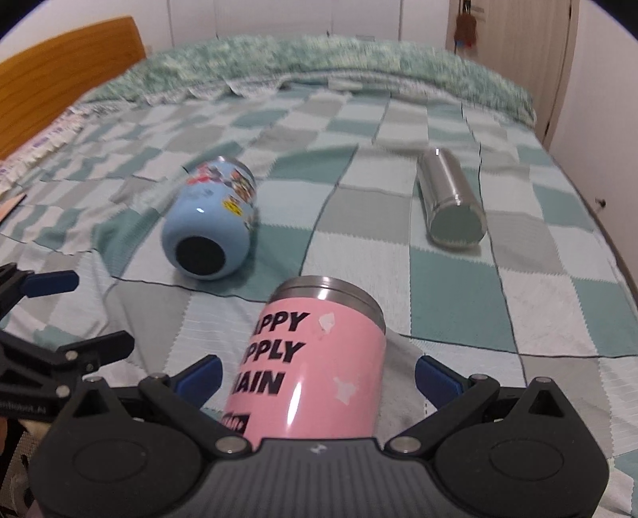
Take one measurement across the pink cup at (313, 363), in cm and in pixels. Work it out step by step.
Real size ≈ 7.1 cm
Edges: (244, 355), (382, 371)
Size in the image = √((382 − 244)² + (371 − 355)²) = 139 px
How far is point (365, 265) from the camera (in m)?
0.267
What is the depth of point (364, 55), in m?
0.661
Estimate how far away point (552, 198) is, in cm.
34.3
